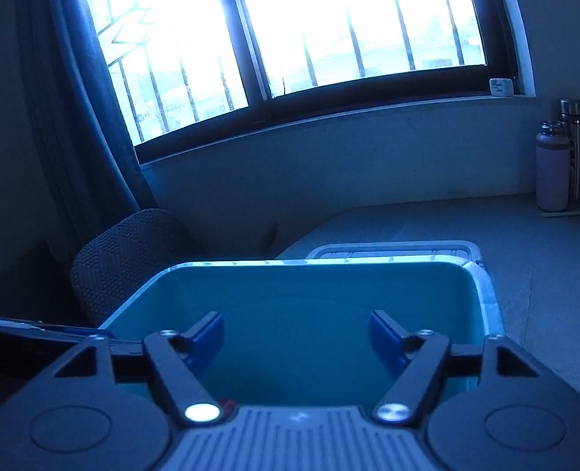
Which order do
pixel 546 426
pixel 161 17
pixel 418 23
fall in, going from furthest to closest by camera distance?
pixel 161 17 → pixel 418 23 → pixel 546 426

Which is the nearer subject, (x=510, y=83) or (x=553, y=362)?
(x=553, y=362)

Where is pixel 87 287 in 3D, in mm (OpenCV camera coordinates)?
(-485, 122, 665)

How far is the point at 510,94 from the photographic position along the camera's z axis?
0.570 metres

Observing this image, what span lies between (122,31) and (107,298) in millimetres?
995

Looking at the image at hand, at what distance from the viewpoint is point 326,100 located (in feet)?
2.822

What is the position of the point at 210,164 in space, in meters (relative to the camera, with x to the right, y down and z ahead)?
(-0.232, -0.205, 0.909)

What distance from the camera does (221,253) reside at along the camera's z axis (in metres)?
1.043

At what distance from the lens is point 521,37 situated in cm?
49.8

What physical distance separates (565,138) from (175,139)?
110.6 centimetres

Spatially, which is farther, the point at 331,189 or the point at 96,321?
the point at 331,189

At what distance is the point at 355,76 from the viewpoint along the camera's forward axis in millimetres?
836

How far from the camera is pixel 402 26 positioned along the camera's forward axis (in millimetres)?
723

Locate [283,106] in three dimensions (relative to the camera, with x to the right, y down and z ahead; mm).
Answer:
(-20, -377, 904)

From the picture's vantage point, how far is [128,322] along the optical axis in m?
0.281

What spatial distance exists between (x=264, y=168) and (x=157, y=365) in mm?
817

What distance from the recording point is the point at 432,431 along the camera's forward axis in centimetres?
4.6

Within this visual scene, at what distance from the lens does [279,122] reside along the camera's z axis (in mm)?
877

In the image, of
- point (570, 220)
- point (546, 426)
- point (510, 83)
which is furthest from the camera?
point (510, 83)

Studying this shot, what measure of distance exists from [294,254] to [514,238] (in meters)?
0.447

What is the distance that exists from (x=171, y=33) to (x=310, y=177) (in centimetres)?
71.9

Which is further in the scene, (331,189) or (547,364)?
(331,189)

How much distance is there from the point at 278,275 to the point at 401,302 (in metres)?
0.109
